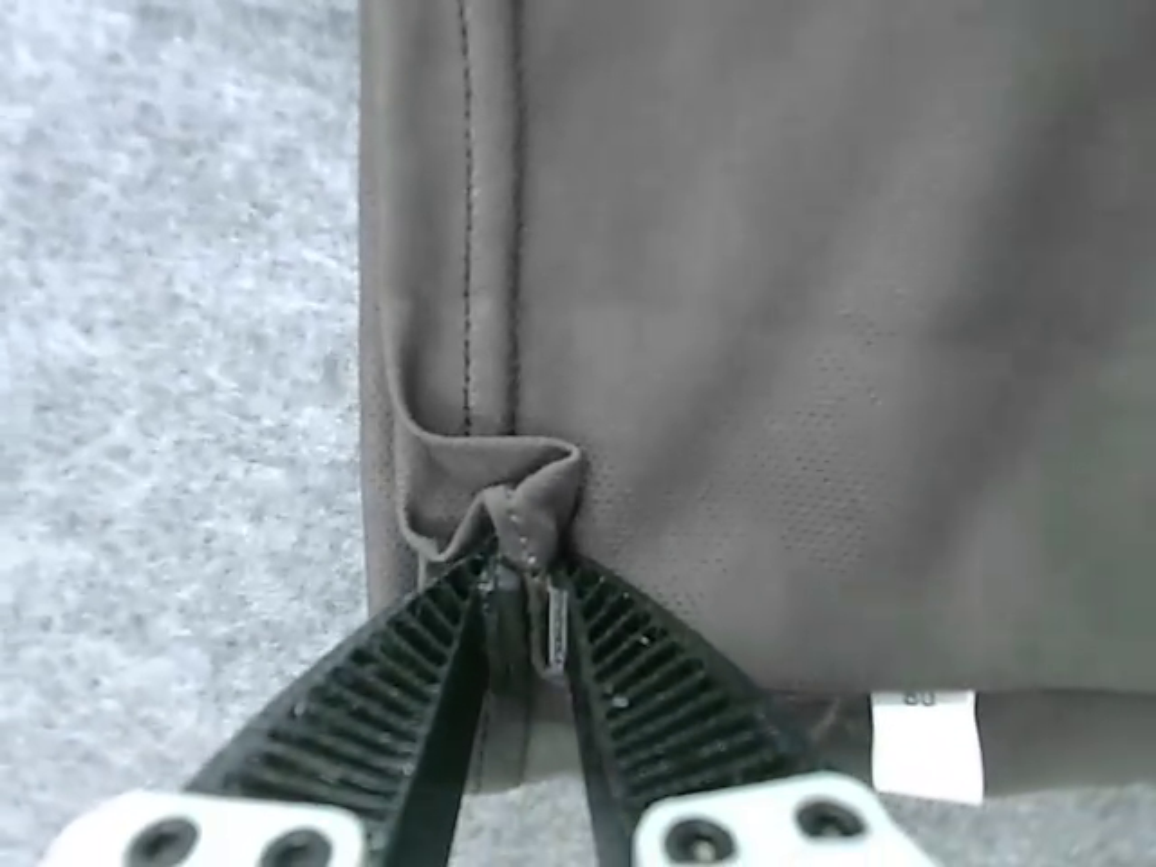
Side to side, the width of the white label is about 1.6 cm.
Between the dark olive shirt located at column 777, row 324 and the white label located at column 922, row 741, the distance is 6.8 cm.
